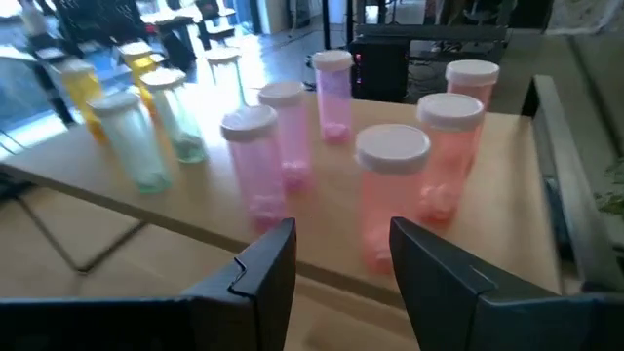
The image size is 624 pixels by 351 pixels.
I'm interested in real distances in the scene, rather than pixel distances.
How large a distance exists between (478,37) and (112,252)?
8.976 feet

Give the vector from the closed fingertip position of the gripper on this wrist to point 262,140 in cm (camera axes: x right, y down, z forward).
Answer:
(-3.6, -3.5, 3.5)

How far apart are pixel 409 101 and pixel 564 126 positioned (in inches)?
101.23

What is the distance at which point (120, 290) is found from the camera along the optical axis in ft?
1.065

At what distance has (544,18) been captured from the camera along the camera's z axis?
3500 millimetres

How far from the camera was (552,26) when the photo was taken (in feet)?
11.613

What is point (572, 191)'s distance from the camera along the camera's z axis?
13.0 cm

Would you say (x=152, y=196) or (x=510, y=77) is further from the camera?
(x=510, y=77)

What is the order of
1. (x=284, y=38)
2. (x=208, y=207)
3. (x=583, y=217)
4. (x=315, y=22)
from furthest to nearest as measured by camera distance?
(x=315, y=22)
(x=284, y=38)
(x=208, y=207)
(x=583, y=217)

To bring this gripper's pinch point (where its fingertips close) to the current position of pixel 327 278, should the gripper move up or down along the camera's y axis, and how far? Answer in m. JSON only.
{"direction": "down", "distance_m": 0.030}

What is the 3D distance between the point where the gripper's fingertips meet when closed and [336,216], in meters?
0.068

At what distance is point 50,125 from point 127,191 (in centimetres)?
330.1

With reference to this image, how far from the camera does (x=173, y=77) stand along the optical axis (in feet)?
0.688

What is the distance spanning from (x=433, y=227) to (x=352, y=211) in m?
0.044

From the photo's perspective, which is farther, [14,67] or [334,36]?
[334,36]

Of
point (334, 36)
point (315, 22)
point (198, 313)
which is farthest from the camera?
point (315, 22)

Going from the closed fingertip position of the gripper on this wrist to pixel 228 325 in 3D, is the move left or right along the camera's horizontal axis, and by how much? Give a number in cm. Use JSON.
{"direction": "left", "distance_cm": 2.3}

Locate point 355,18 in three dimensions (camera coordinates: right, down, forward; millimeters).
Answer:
(376, -1619, 3223)

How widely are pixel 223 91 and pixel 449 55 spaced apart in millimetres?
2903

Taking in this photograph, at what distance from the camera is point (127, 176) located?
0.745 ft

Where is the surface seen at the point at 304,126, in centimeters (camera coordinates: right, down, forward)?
(-0.8, -2.9, 18.3)

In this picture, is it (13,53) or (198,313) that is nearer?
(198,313)

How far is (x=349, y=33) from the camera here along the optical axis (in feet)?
10.195

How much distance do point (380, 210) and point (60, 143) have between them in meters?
0.302

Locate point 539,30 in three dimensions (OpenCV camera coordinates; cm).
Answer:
(261.6, -172.2, 370.2)

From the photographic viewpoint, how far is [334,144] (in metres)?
0.244

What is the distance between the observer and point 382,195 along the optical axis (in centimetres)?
11.8
